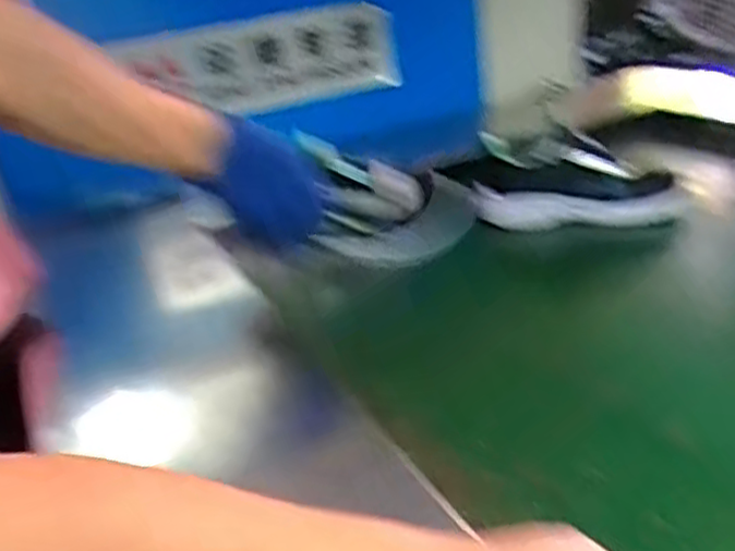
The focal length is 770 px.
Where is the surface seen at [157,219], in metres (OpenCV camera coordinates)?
(-0.321, -0.086, 1.185)

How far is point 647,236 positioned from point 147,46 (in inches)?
33.01

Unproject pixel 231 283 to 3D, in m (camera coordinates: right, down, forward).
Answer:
(-0.245, 0.015, 1.395)

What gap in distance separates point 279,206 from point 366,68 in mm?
660

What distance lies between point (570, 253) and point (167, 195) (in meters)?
0.584

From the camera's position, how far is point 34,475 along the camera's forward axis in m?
0.302

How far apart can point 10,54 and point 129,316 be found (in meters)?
0.814

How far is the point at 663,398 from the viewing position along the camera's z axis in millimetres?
1142

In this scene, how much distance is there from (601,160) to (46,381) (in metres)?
0.740

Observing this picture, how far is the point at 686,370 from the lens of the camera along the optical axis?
112.3 cm

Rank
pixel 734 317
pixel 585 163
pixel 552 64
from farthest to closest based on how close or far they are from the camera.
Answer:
pixel 552 64, pixel 734 317, pixel 585 163

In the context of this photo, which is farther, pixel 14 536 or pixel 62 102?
pixel 62 102

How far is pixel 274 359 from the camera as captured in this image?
1.330 meters

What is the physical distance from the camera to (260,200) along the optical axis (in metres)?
0.856

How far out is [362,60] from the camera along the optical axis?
1.405 meters

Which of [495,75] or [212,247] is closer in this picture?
[212,247]

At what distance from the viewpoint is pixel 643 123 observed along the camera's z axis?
1.436 meters

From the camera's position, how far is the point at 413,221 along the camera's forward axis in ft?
2.790

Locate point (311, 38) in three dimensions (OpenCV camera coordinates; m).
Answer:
(-0.094, -0.398, 1.299)

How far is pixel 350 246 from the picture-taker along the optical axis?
0.839 metres

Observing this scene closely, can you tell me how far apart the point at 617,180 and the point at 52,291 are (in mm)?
867

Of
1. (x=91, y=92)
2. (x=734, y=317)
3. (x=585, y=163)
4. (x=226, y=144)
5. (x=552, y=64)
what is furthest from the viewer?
(x=552, y=64)
